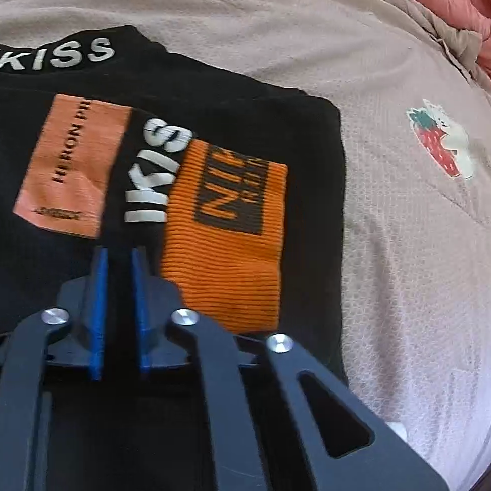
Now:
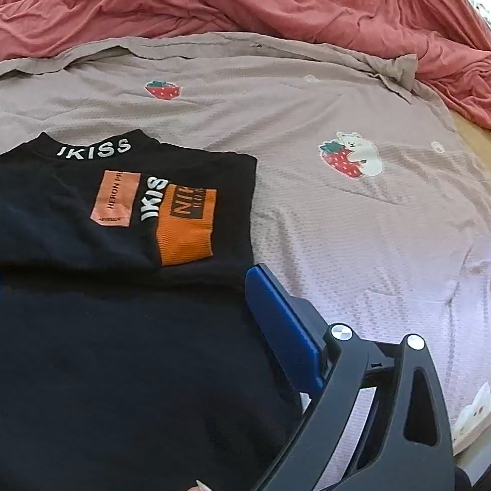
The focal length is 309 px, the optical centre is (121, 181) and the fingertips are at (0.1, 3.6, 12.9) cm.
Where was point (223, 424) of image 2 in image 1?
out of view
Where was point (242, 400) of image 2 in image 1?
out of view
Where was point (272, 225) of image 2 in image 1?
[364, 247]
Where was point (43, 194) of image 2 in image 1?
out of view
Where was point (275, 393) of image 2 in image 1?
out of view
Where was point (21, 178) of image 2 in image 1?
out of view
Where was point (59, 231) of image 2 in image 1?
out of view
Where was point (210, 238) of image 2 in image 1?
[278, 288]
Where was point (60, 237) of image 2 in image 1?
out of view
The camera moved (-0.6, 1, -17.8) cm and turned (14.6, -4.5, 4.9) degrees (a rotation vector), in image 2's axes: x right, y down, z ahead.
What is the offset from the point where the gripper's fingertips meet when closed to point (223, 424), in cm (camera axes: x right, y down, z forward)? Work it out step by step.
Match in image 1: out of view, so can't triangulate
Depth by eye ≈ 15.5 cm
Right of the camera ≈ 7.1 cm
Down from the camera ≈ 16.9 cm
Offset = (right, down, depth) - fingertips = (7.1, 16.9, 15.5) - (0.1, 3.6, 12.9) = (7.0, 13.3, 2.6) cm
Would closing now pinch that exact spot? no
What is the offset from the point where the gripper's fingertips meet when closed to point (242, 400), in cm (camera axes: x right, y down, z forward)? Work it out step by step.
Match in image 1: out of view, so can't triangulate
Depth by eye ≈ 16.5 cm
Right of the camera ≈ 8.6 cm
Down from the camera ≈ 15.5 cm
Offset = (right, down, depth) - fingertips = (8.6, 15.5, 16.5) - (0.1, 3.6, 12.9) = (8.5, 11.9, 3.6) cm
Would closing now pinch that exact spot? no
